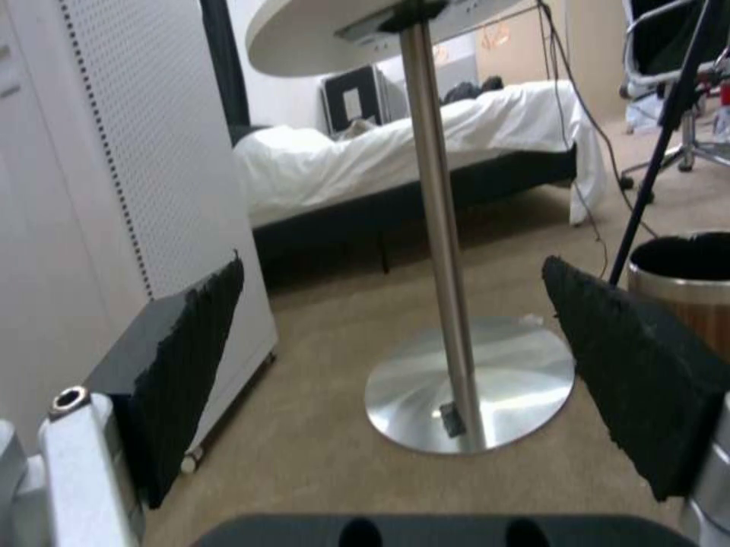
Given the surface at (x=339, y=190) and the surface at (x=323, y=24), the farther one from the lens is the surface at (x=339, y=190).
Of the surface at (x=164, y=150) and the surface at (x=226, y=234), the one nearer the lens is the surface at (x=164, y=150).
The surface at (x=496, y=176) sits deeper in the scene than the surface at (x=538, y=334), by 0.623 m.
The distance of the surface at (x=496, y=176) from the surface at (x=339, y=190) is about 0.698 m.
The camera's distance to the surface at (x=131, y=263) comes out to 0.841 m.
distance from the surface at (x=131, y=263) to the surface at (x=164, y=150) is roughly 0.280 m
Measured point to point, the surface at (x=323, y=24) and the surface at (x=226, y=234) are 0.750 m apart.
